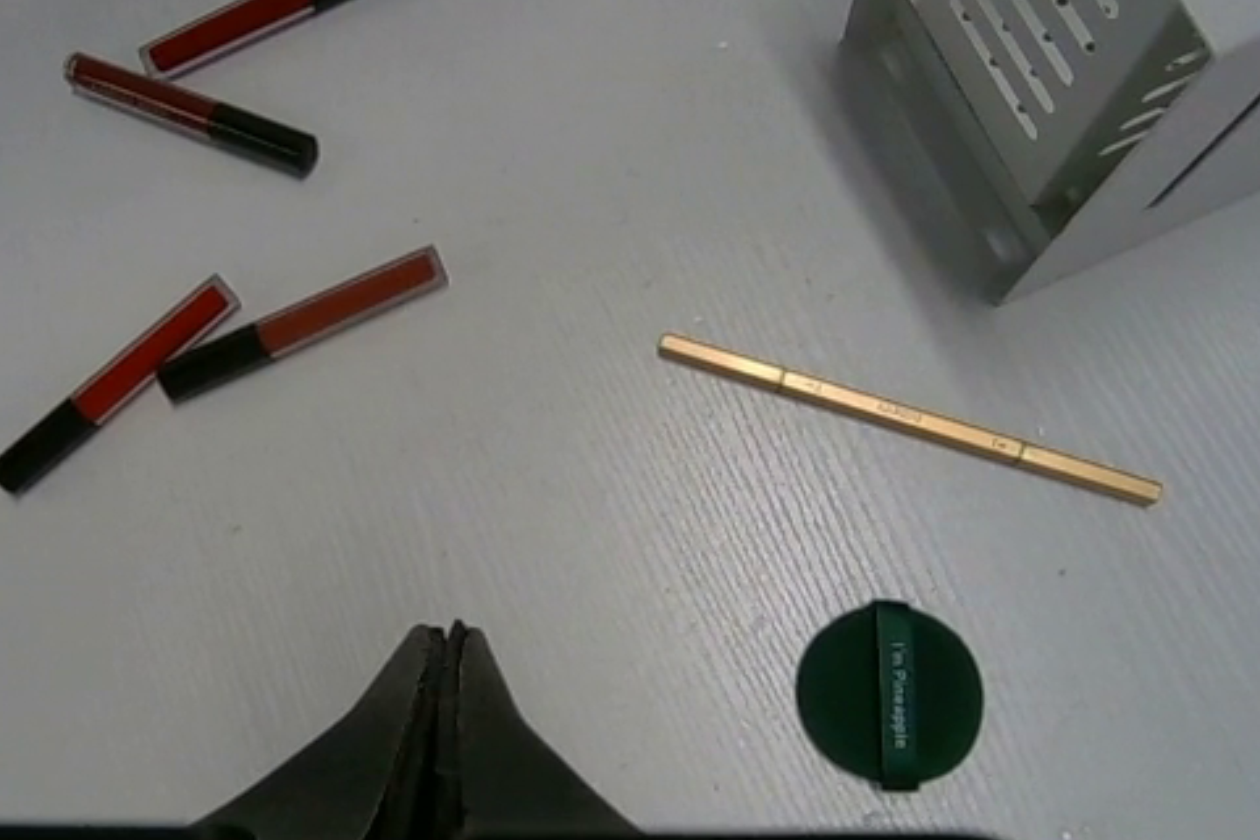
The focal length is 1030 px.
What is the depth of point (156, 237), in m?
0.37
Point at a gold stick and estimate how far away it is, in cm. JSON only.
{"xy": [948, 431], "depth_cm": 31.1}
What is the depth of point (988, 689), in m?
0.30
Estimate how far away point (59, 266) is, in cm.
37.5
